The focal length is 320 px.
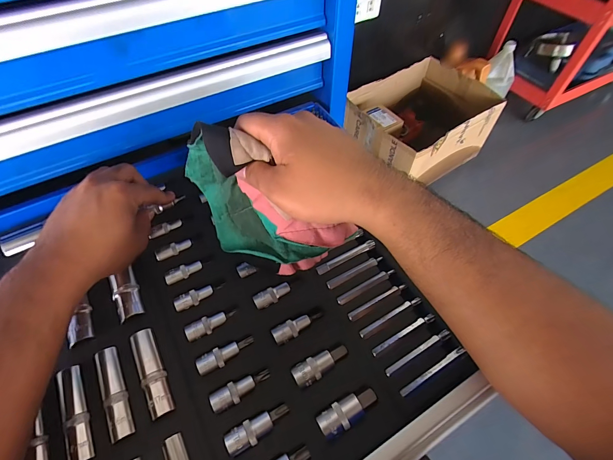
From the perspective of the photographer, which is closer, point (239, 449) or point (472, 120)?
point (239, 449)

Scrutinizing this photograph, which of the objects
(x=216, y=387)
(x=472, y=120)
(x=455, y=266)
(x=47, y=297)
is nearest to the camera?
(x=455, y=266)

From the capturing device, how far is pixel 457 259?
0.21m

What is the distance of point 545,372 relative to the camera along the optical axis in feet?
0.64

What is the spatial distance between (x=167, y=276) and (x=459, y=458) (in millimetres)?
779

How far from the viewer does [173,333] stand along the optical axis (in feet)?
0.98

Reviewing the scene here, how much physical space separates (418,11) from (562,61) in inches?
22.83

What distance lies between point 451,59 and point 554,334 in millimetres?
1303

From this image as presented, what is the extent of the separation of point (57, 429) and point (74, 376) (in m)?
0.04

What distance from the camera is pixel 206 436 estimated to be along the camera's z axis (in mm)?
251

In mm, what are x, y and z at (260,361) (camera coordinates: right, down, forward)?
(-41, 118, 284)

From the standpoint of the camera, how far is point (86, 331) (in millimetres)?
296

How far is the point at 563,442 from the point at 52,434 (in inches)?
14.76

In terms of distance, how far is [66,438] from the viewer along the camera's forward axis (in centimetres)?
24.8

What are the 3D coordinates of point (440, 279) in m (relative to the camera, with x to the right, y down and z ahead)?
(0.091, 0.034, 0.215)

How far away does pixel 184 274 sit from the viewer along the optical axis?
13.05 inches

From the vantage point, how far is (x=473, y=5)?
128.4 cm

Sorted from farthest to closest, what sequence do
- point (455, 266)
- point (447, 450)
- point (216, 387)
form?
point (447, 450) → point (216, 387) → point (455, 266)

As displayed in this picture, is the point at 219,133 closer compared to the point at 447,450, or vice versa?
the point at 219,133

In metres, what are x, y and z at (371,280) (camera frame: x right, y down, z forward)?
(0.067, 0.052, 0.325)

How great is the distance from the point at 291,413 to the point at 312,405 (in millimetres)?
18

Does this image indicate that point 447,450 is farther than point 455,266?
Yes

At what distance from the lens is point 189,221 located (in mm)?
374
